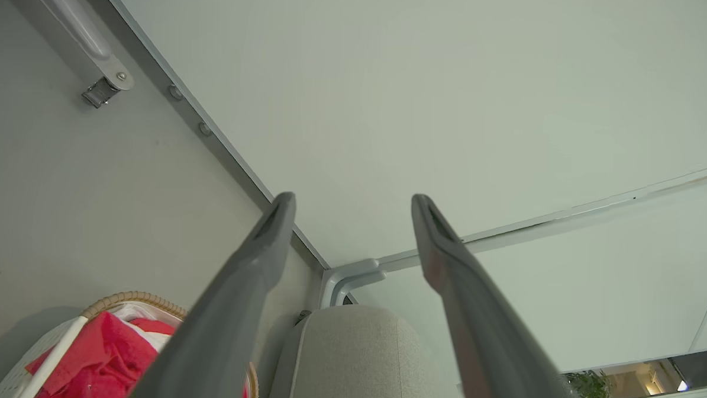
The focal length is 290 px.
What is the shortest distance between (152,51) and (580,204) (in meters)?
1.055

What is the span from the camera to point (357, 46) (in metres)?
0.536

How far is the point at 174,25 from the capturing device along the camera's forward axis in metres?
0.525

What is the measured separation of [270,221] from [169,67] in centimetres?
67.1

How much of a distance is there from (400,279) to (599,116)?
2.238 ft

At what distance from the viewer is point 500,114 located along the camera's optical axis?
1.979 ft

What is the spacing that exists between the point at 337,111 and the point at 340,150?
0.314 feet

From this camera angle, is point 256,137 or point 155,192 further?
point 256,137

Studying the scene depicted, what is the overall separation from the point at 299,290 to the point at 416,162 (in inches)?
21.11

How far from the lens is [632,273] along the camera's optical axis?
865 millimetres

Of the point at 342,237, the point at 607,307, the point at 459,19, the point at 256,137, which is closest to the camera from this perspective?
the point at 459,19

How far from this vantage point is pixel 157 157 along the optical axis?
0.585 metres

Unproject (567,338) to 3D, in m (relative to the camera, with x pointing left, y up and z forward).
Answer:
(-0.818, -0.533, 1.112)

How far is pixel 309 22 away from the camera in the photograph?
51.3 cm

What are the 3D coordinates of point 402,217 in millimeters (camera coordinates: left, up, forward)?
(-135, -49, 807)

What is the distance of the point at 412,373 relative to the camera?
58.2 cm

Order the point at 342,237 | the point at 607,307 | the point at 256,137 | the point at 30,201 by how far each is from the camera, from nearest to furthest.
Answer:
the point at 30,201
the point at 256,137
the point at 342,237
the point at 607,307

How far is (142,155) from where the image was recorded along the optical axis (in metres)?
0.555

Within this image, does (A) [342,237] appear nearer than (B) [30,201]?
No

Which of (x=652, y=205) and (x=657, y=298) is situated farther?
(x=657, y=298)

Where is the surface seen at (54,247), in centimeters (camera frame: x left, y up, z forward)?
(43.4, -7.1, 39.0)

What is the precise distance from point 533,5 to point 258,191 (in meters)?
0.772

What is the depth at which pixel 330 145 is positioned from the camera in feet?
2.216
